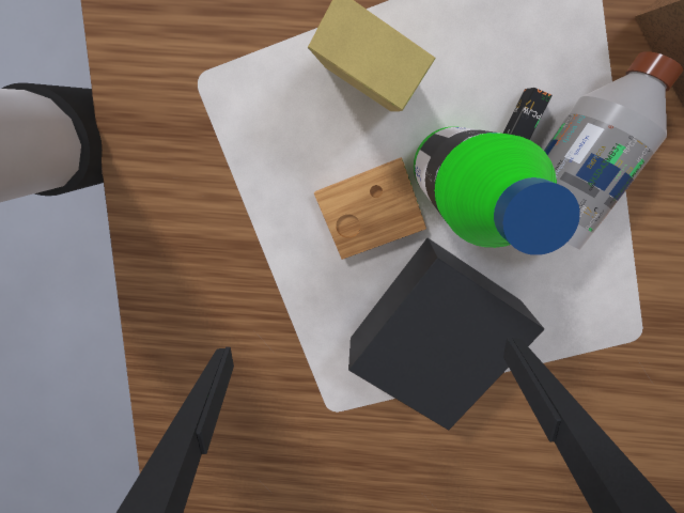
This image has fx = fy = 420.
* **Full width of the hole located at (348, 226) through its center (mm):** 21
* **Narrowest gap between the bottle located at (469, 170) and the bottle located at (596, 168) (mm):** 20
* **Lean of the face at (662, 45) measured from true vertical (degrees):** 0
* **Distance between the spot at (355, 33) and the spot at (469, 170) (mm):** 96
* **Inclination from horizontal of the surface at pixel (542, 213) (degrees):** 0
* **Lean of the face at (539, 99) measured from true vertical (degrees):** 90
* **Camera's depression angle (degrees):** 71
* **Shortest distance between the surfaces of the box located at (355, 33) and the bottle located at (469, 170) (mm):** 35
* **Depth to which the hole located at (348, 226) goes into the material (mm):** 4
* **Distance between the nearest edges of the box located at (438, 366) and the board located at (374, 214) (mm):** 11
